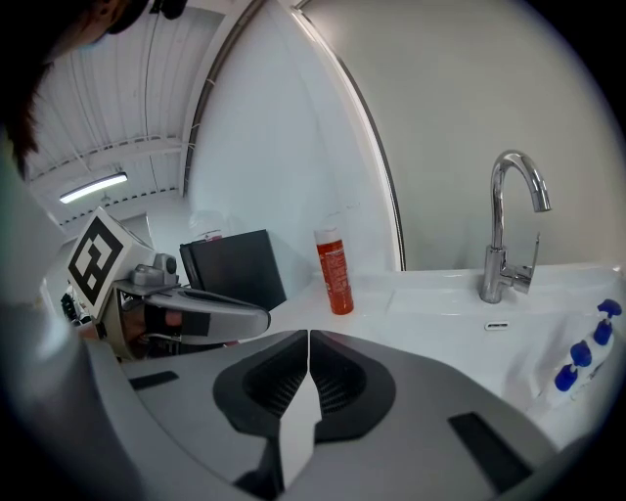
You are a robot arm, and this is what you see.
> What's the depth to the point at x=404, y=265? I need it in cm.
48.1
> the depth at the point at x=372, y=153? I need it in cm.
38.7
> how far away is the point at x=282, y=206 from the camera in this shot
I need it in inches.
23.5
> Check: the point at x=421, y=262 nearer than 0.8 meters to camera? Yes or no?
Yes.
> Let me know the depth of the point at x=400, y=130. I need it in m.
0.351
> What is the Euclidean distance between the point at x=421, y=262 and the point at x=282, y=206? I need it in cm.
56.9
